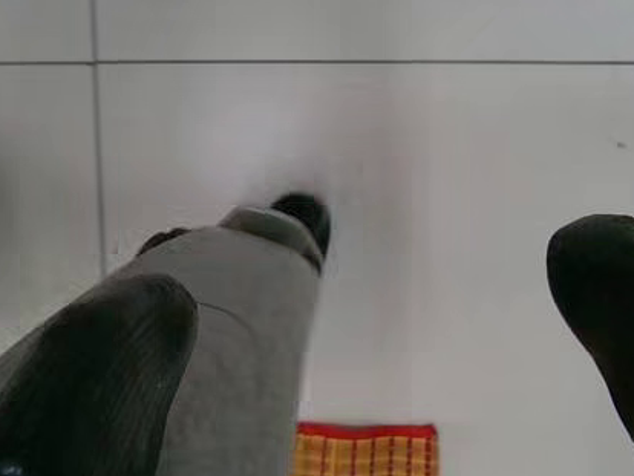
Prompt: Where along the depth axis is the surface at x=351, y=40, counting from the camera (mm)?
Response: I'd estimate 582 mm.

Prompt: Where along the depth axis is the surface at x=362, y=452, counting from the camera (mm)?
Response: That's 662 mm.

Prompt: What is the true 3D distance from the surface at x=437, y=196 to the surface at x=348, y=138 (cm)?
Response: 10.6 cm or so.

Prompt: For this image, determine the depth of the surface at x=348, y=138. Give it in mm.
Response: 610 mm from the camera.

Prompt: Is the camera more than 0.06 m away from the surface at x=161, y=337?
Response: yes

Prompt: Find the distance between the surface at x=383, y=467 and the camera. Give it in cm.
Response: 66.7 cm, roughly.

